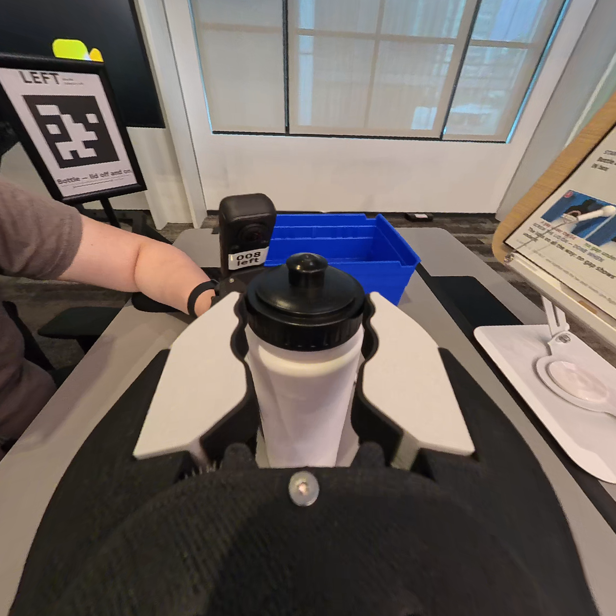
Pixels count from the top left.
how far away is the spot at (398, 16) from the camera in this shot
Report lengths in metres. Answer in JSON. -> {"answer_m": 2.09}
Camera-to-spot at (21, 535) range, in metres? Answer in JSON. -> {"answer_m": 0.22}
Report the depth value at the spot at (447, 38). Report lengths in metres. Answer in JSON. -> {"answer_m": 2.19}
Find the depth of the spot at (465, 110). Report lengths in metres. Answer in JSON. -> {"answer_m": 2.50}
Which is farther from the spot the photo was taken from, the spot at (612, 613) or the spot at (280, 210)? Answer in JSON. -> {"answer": "spot at (280, 210)"}
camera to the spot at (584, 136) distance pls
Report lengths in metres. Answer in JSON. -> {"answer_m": 0.30}
